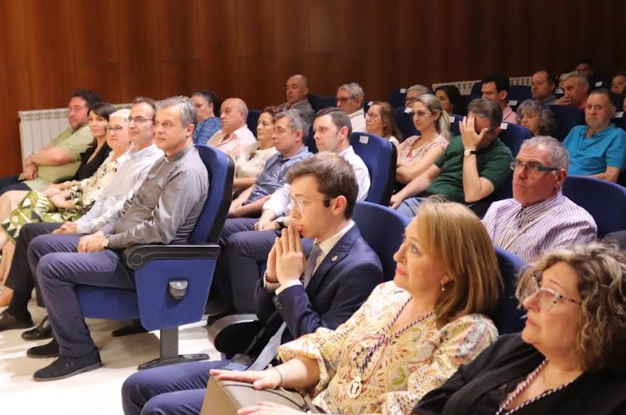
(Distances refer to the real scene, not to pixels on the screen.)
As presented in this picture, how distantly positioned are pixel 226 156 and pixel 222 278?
0.78 m

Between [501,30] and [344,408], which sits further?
[501,30]

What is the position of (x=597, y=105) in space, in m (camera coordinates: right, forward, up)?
(1.61, 4.93, 0.58)

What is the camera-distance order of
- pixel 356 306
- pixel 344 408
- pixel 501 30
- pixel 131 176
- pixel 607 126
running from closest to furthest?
1. pixel 344 408
2. pixel 356 306
3. pixel 131 176
4. pixel 607 126
5. pixel 501 30

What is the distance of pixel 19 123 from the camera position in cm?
698

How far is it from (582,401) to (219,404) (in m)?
0.85

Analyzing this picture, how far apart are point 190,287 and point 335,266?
1.34 meters

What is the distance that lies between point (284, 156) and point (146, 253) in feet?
4.11

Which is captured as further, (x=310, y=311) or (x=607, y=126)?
(x=607, y=126)

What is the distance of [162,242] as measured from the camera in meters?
3.69

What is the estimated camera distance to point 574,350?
1599 millimetres

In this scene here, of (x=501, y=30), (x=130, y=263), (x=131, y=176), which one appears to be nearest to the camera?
(x=130, y=263)

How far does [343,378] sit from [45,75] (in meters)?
5.59

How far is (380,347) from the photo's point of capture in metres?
2.06

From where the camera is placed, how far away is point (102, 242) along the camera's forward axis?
3.80 metres

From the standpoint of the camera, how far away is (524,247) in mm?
2869

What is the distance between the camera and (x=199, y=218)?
12.4 ft

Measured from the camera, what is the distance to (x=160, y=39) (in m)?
7.45

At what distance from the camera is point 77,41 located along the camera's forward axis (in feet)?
23.4

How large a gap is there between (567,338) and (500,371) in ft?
0.71

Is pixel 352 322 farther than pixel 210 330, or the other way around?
pixel 210 330

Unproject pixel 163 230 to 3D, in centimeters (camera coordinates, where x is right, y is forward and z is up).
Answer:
(-62, 366, -9)

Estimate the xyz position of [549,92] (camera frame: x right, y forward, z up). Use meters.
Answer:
(1.96, 7.22, 0.95)
